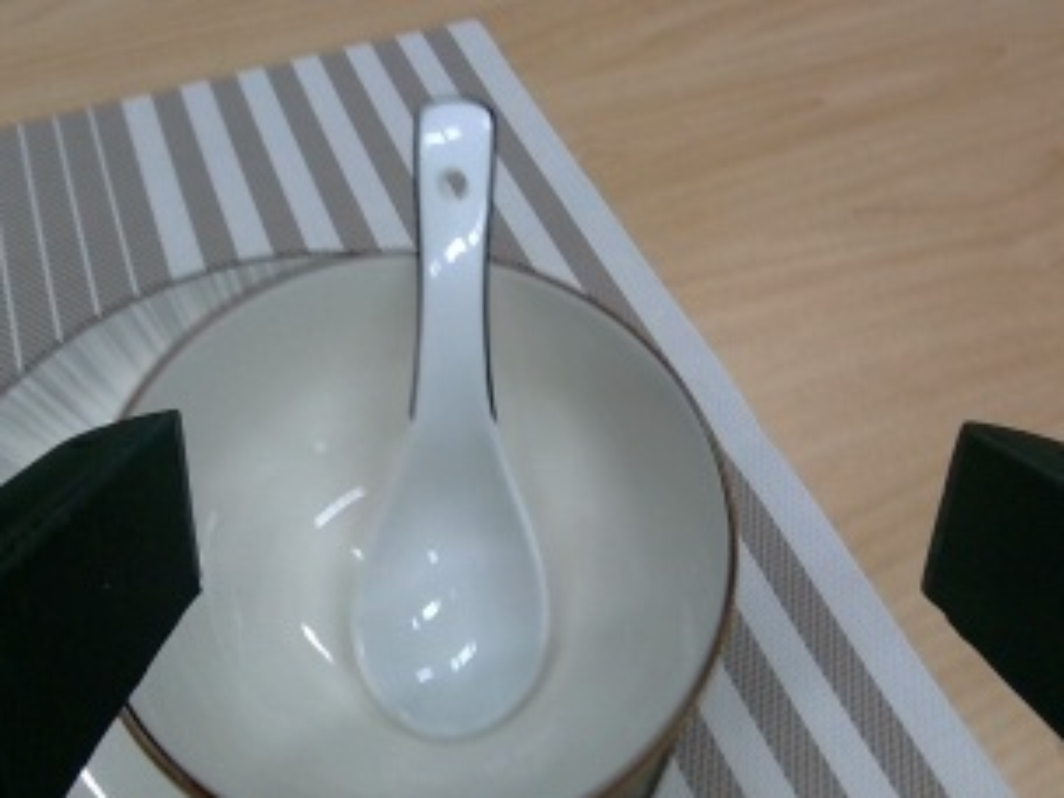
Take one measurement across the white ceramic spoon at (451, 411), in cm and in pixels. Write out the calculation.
Real size ≈ 13.6 cm
Endpoints: (451, 103), (451, 736)
Size in pixels = 736 − 103 = 633 px
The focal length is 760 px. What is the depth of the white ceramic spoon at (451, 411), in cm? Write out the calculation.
Depth = focal length × real size / size in pixels = 760 × 13.6 / 633 = 16.3 cm
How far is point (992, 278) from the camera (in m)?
0.263
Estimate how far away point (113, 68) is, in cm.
30.7
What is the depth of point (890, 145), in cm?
29.6
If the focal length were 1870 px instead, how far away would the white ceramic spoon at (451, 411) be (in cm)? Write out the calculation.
Depth = focal length × real size / size in pixels = 1870 × 13.6 / 633 = 40.2 cm
